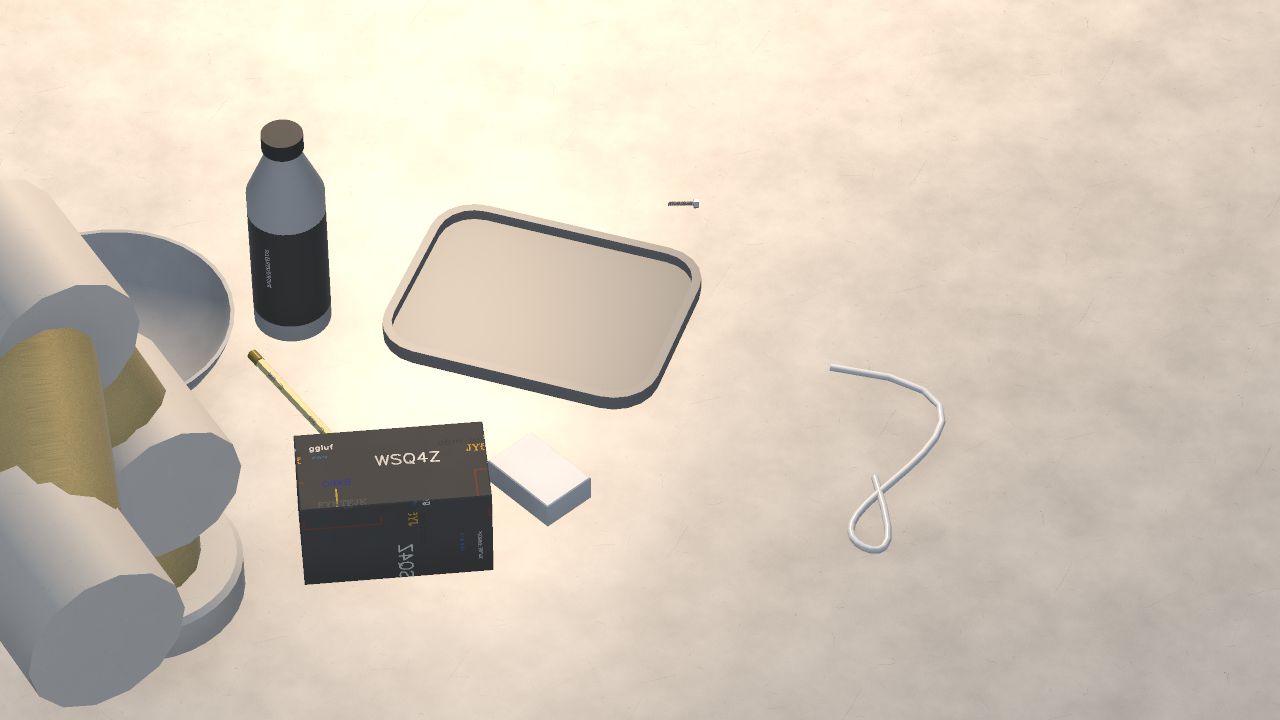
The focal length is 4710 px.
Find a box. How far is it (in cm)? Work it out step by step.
Location: (539, 479)
Edges: (503, 451), (575, 507)
Apparent size = sqrt((575 - 503)^2 + (507 - 451)^2) = 91 px
Physical size: about 6.6 cm
Distance = focal length * physical size / apparent size = 4710 * 6.6 / 91 = 341.6 cm
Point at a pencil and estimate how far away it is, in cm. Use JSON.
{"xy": [288, 392], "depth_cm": 334.9}
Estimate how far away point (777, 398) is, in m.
3.359
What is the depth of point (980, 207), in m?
3.503
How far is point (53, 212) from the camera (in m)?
2.984
